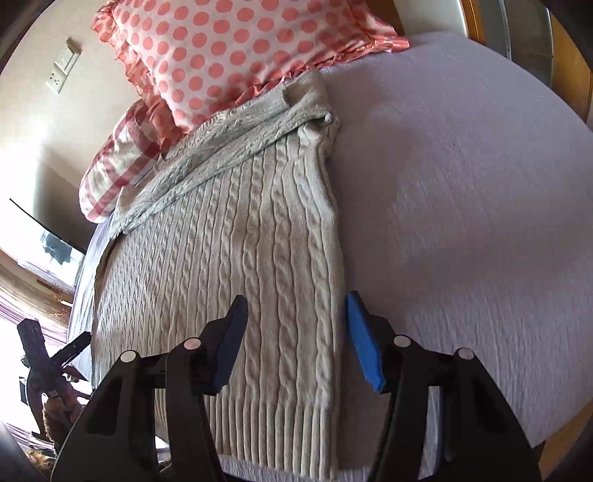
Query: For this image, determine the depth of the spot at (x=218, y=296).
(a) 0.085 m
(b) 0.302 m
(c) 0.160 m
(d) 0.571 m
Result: (c)
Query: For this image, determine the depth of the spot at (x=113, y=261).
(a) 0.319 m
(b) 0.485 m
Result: (a)
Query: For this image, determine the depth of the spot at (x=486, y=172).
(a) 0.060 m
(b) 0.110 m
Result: (b)
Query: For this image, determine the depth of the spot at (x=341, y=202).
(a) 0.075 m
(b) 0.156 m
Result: (b)
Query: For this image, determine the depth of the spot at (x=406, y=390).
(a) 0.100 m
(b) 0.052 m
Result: (b)
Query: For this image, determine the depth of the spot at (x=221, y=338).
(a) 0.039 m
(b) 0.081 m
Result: (b)
